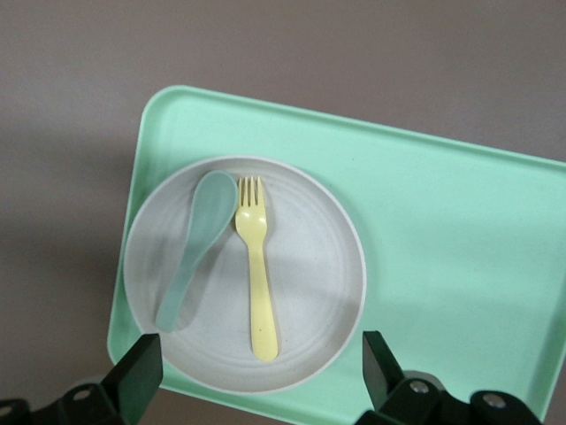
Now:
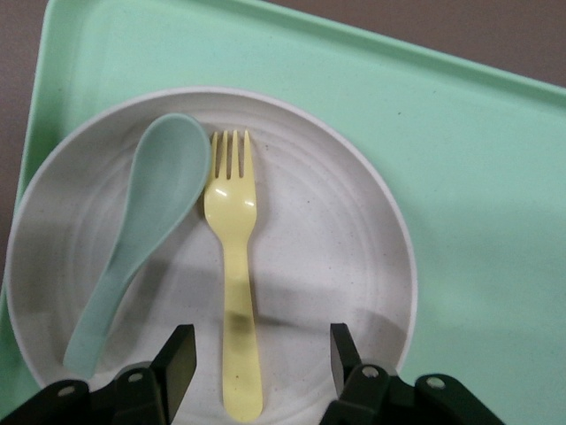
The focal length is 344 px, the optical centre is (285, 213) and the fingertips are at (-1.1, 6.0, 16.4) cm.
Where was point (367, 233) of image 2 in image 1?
[337, 235]
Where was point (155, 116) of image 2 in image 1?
[204, 172]
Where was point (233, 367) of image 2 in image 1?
[257, 324]
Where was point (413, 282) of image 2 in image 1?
[363, 269]
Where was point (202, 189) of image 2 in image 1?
[233, 213]
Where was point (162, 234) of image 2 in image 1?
[211, 241]
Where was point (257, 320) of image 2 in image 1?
[271, 293]
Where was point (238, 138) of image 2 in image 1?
[254, 181]
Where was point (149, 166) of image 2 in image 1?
[202, 201]
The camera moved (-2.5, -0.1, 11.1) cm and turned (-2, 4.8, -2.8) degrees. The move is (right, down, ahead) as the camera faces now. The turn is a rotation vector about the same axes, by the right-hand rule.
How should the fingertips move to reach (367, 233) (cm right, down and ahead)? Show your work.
In image 1: (337, 235)
Lens distortion: small
Without the rotation = (337, 235) rotated by (2, -4.8, 2.8) degrees = (307, 225)
Disparity in x = 307 − 367 = -60 px
Pixels from centre = 307 − 285 = 22 px
Depth = (focal length × move right − pixels from centre × move ahead) ÷ disparity = (344 × (-2.5) − 22 × 11.1) ÷ (-60) = (-860 − 244.2) ÷ (-60) = -1104.2 ÷ (-60) = 18.4 cm
Right of the camera = (x − centre x) × depth ÷ focal length = (367 − 285) × 18.4 ÷ 344 = 4.4 cm
Down from the camera = (y − centre y) × depth ÷ focal length = (233 − 213) × 18.4 ÷ 344 = 1.1 cm
From the fingertips = (right, down, depth) − fingertips = (4.4, 1.1, 18.4) − (-1.1, 6.0, 16.4) = (5.5, -4.9, 2.0) cm
Between the fingers? no
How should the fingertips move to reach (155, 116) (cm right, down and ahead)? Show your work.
In image 1: (204, 172)
Lens distortion: small
Without the rotation = (204, 172) rotated by (2, -4.8, 2.8) degrees = (175, 154)
Disparity in y = 154 − 116 = 38 px
Pixels from centre = 154 − 213 = -59 px
Depth = (focal length × move down − pixels from centre × move ahead) ÷ disparity = (344 × (-0.1) − (-59) × 11.1) ÷ 38 = (-34.4 − (-654.9)) ÷ 38 = 620.5 ÷ 38 = 16.3 cm
Right of the camera = (x − centre x) × depth ÷ focal length = (155 − 285) × 16.3 ÷ 344 = -6.2 cm
Down from the camera = (y − centre y) × depth ÷ focal length = (116 − 213) × 16.3 ÷ 344 = -4.6 cm
From the fingertips = (right, down, depth) − fingertips = (-6.2, -4.6, 16.3) − (-1.1, 6.0, 16.4) = (-5.1, -10.6, -0.1) cm
Between the fingers? no
